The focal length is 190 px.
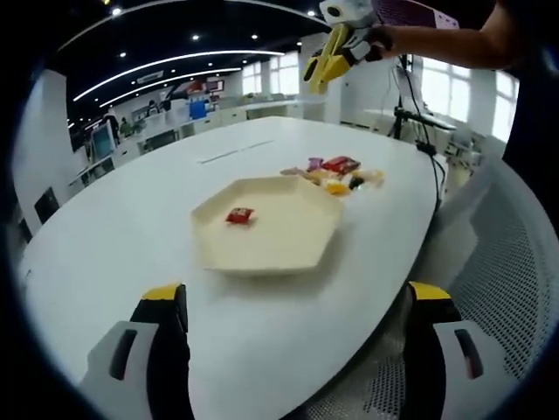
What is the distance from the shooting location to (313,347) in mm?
132

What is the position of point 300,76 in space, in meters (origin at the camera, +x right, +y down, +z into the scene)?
(0.229, -3.652, 4.193)

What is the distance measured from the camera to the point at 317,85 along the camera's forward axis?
21.3 cm

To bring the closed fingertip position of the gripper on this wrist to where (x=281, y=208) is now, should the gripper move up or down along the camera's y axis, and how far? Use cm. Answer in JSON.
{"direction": "up", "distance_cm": 5.0}

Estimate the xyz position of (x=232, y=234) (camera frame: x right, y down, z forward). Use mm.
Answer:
(-84, 37, 252)

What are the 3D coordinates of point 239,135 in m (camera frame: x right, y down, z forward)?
(-0.243, -0.340, 0.792)

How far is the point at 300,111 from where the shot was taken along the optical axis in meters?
3.09

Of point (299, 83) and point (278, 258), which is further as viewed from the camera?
point (299, 83)

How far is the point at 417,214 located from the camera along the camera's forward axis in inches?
10.99

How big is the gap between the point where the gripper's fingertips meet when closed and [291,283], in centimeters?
7.5

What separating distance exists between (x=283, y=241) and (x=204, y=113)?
2580mm

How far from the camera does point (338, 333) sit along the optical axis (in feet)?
0.46

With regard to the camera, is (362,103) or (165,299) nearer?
(165,299)

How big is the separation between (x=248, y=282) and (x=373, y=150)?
0.56 metres

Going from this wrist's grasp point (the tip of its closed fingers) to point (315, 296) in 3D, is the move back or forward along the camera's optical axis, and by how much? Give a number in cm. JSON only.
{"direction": "forward", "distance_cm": 5.4}

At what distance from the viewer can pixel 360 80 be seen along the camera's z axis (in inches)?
139.70

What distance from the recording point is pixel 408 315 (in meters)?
0.07

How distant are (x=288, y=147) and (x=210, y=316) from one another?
0.54 metres

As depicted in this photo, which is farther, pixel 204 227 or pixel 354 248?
pixel 204 227

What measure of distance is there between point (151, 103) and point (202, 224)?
254.83 inches

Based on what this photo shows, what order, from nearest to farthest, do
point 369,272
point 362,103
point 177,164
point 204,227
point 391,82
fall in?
point 369,272
point 204,227
point 177,164
point 391,82
point 362,103

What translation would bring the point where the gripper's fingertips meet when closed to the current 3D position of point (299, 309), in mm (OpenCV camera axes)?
(10, 51, 42)

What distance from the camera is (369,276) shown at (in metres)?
0.19

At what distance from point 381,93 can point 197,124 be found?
3.94m

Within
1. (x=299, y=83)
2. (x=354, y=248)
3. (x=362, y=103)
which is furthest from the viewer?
(x=299, y=83)

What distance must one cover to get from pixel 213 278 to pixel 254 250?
0.210ft

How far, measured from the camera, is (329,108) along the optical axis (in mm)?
3833
